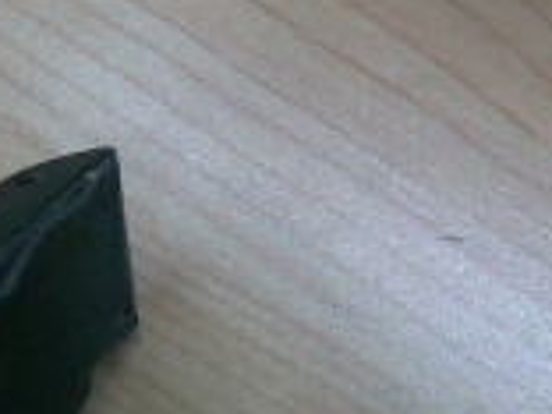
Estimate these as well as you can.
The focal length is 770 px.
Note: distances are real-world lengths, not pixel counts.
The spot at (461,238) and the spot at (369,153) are 0.02 meters apart.
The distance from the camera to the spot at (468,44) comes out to 0.11 meters.
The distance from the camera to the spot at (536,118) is 0.11 meters.
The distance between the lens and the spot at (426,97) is 0.11 meters.
